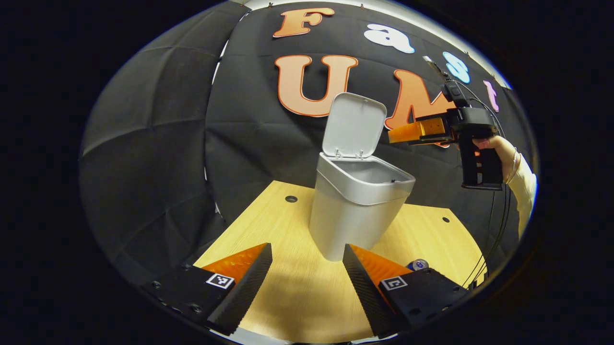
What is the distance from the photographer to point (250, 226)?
46.2cm

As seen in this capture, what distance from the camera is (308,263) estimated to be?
0.362 meters

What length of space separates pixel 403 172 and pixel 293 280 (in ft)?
1.420

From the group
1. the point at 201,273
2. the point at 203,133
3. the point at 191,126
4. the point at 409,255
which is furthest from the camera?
the point at 203,133

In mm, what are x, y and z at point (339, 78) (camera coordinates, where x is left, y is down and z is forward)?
(-122, -410, 447)

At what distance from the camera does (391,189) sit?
0.278 meters

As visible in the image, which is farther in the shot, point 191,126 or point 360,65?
point 191,126

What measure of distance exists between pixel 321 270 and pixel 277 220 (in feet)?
0.857

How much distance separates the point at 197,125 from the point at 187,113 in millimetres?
88

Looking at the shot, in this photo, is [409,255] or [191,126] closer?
[409,255]

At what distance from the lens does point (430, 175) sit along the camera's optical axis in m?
0.581

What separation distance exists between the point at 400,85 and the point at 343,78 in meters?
0.230

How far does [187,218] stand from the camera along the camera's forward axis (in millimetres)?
549

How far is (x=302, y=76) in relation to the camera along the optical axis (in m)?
0.485

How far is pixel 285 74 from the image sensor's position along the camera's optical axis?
1.599ft

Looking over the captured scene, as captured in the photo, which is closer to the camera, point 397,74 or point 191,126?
point 397,74

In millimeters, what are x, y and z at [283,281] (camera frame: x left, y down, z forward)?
(57, 294, 296)

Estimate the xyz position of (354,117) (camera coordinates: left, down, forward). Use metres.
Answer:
(-0.134, -0.185, 0.380)

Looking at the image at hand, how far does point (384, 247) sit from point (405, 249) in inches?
3.53

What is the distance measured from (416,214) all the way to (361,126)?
23.35 inches

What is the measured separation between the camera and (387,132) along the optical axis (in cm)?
52.7

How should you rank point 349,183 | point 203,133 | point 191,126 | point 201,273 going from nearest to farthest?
point 201,273 < point 349,183 < point 191,126 < point 203,133

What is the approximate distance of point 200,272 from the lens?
2.45 inches
